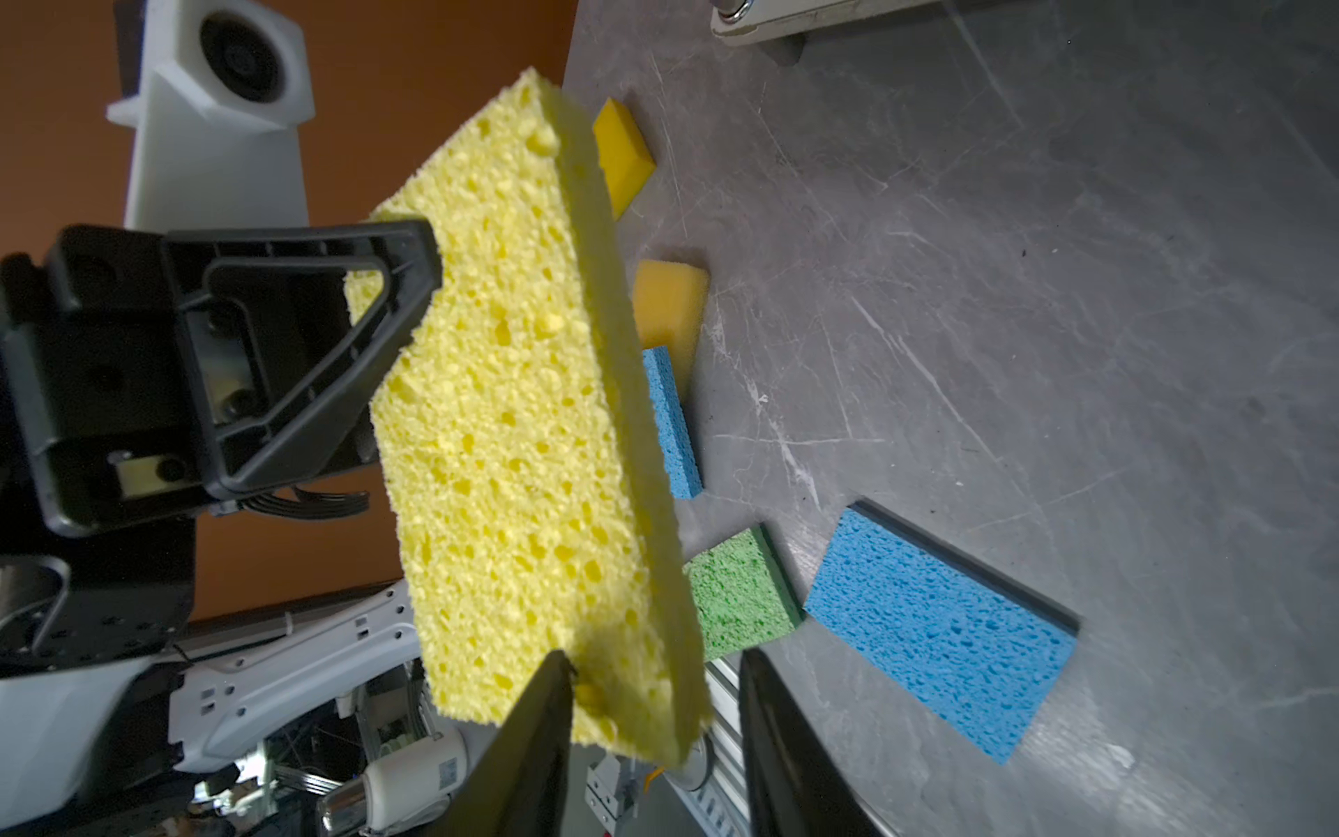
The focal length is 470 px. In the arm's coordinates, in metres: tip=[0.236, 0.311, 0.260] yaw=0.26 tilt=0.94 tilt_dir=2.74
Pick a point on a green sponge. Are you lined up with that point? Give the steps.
Green sponge: pixel (746, 602)
Where the gripper would land, going straight down: (648, 673)
Gap right in the picture: about -0.137 m (measured in the arm's xy plane; from this camera angle, the point appears right of the landing spot)
Gap up in the picture: about -0.071 m (measured in the arm's xy plane; from this camera angle, the point appears above the landing spot)
Picture right, in the arm's axes = (cos(yaw), sin(yaw)) = (cos(0.26), sin(0.26)) = (0.966, 0.257)
Picture up, in the arm's axes = (-sin(yaw), cos(yaw)) = (-0.257, 0.966)
Move = gap right * picture right + gap up * picture up = -0.137 * (0.966, 0.257) + (-0.071) * (-0.257, 0.966) = (-0.114, -0.104) m
New position = tip + move = (0.236, 0.311) + (-0.114, -0.104) = (0.122, 0.207) m
Length of the move = sqrt((-0.114)^2 + (-0.104)^2) = 0.154 m
Lined up (within 0.02 m)? 0.154 >= 0.02, so no
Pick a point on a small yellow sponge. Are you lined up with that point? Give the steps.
Small yellow sponge: pixel (541, 556)
Where the gripper would land, going straight down: (648, 673)
Gap right in the picture: about -0.018 m
Gap up in the picture: about 0.021 m
Picture right, in the arm's axes = (cos(yaw), sin(yaw)) = (cos(0.26), sin(0.26)) = (0.966, 0.257)
Picture up, in the arm's axes = (-sin(yaw), cos(yaw)) = (-0.257, 0.966)
Move = gap right * picture right + gap up * picture up = -0.018 * (0.966, 0.257) + 0.021 * (-0.257, 0.966) = (-0.023, 0.016) m
New position = tip + move = (0.236, 0.311) + (-0.023, 0.016) = (0.213, 0.327) m
Length of the move = sqrt((-0.023)^2 + 0.016^2) = 0.028 m
Lined up (within 0.02 m)? 0.028 >= 0.02, so no
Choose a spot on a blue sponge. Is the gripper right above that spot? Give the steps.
Blue sponge: pixel (959, 635)
Where the gripper would land, going straight down: (648, 673)
Gap right in the picture: about -0.004 m
Gap up in the picture: about -0.057 m (measured in the arm's xy plane; from this camera angle, the point appears above the landing spot)
Picture right, in the arm's axes = (cos(yaw), sin(yaw)) = (cos(0.26), sin(0.26)) = (0.966, 0.257)
Picture up, in the arm's axes = (-sin(yaw), cos(yaw)) = (-0.257, 0.966)
Move = gap right * picture right + gap up * picture up = -0.004 * (0.966, 0.257) + (-0.057) * (-0.257, 0.966) = (0.011, -0.056) m
New position = tip + move = (0.236, 0.311) + (0.011, -0.056) = (0.247, 0.255) m
Length of the move = sqrt(0.011^2 + (-0.056)^2) = 0.057 m
Lined up (within 0.02 m)? 0.057 >= 0.02, so no
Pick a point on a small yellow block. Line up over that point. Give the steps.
Small yellow block: pixel (625, 158)
Where the gripper would land, going straight down: (648, 673)
Gap right in the picture: about -0.258 m
Gap up in the picture: about 0.287 m
Picture right, in the arm's axes = (cos(yaw), sin(yaw)) = (cos(0.26), sin(0.26)) = (0.966, 0.257)
Picture up, in the arm's axes = (-sin(yaw), cos(yaw)) = (-0.257, 0.966)
Move = gap right * picture right + gap up * picture up = -0.258 * (0.966, 0.257) + 0.287 * (-0.257, 0.966) = (-0.323, 0.211) m
New position = tip + move = (0.236, 0.311) + (-0.323, 0.211) = (-0.087, 0.522) m
Length of the move = sqrt((-0.323)^2 + 0.211^2) = 0.386 m
Lined up before the move (within 0.02 m)? 0.386 >= 0.02, so no
